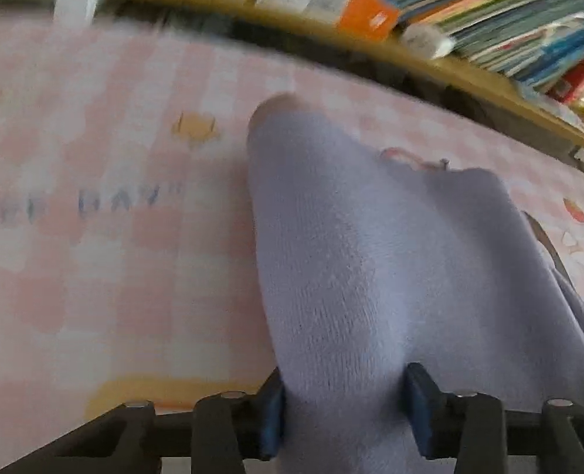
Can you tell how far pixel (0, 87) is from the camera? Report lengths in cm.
26.2 centimetres.
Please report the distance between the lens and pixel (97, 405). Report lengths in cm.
15.6 centimetres.
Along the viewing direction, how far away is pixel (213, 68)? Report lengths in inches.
14.0 inches.
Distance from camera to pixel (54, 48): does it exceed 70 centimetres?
No.
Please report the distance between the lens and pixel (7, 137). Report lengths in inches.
9.2 inches.
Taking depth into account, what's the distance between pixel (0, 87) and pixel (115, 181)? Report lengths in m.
0.147 metres.
